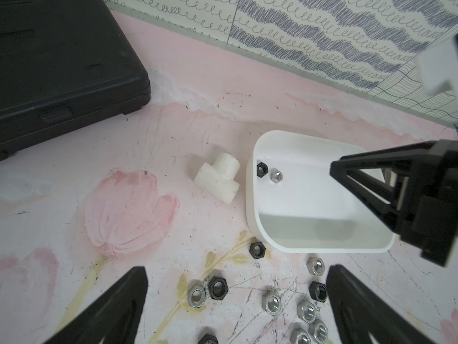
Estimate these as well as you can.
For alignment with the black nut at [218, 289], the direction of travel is left.
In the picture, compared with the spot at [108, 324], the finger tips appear higher.
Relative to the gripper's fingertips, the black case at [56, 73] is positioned 0.222m left, 0.079m up and 0.197m forward.
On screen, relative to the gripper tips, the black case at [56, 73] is higher.
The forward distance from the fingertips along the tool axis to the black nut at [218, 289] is 0.096m.
